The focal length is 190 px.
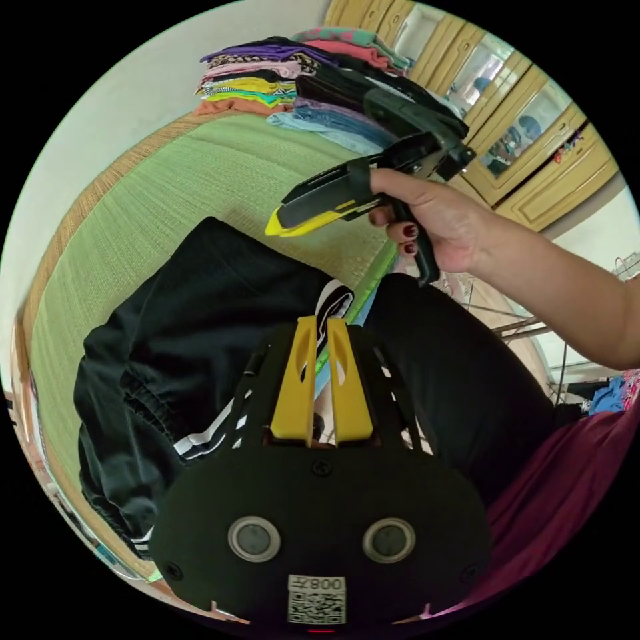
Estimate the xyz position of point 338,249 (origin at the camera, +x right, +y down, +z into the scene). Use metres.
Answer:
(0.044, -0.203, 0.468)

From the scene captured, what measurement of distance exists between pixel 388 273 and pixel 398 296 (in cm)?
8.1

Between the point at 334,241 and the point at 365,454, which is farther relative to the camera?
the point at 334,241

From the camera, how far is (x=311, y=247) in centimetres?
45.5

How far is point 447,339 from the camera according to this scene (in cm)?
35.9

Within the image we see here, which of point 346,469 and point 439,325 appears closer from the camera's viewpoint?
point 346,469

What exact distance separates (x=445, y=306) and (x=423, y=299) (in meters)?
0.057

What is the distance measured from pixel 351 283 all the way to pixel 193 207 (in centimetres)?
52.1

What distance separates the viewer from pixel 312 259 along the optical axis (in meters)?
0.447

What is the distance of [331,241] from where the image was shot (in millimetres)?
468

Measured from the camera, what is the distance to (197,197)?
16.64 inches

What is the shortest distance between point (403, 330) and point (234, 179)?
67.4 centimetres

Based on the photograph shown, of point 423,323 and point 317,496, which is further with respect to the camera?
point 423,323

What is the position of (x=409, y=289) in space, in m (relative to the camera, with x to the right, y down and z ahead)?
(0.212, -0.093, 0.422)

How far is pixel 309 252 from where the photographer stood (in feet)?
1.477

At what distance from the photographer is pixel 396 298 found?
1.408ft

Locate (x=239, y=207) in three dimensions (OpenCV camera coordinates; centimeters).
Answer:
(-23.2, -33.8, 44.0)

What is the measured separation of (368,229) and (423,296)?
0.255m

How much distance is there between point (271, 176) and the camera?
478mm

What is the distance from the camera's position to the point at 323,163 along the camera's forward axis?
0.528 metres

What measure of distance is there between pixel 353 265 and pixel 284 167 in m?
0.438
